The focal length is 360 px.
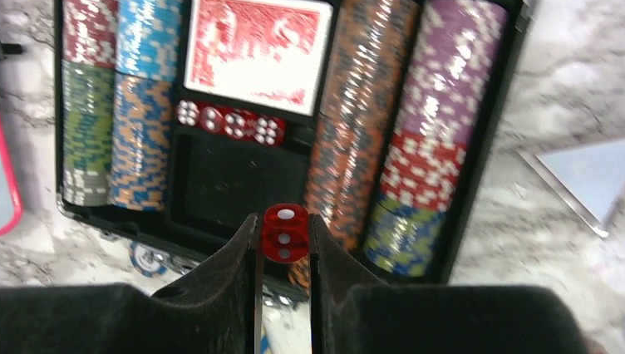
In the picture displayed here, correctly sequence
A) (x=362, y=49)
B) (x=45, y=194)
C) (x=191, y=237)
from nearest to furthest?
(x=362, y=49), (x=191, y=237), (x=45, y=194)

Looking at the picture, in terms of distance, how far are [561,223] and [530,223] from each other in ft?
0.055

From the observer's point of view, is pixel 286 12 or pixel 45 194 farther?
pixel 45 194

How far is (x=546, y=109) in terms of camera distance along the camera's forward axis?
0.699 ft

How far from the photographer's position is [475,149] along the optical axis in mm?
198

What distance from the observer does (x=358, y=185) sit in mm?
208

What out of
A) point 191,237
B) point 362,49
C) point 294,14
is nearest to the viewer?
point 362,49

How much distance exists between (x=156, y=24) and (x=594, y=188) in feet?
0.912

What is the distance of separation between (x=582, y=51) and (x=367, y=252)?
165 mm

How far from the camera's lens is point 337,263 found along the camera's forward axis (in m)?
0.091

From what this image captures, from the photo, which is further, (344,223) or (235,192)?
(235,192)

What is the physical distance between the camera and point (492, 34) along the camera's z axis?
175 millimetres

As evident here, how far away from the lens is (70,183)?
0.257 m

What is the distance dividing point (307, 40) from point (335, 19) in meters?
0.020

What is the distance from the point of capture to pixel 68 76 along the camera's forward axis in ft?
0.779

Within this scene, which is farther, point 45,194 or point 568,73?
point 45,194

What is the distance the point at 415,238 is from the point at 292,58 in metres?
0.128

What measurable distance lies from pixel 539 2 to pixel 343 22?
0.367 feet

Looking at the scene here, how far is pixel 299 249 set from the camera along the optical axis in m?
0.132

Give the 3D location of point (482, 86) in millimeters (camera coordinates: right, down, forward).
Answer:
(86, -46, 184)

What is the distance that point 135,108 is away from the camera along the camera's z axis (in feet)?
0.757

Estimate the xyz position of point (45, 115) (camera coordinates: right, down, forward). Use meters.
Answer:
(-0.237, -0.055, 0.310)

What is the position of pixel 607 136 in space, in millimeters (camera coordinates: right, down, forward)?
(169, -23, 208)
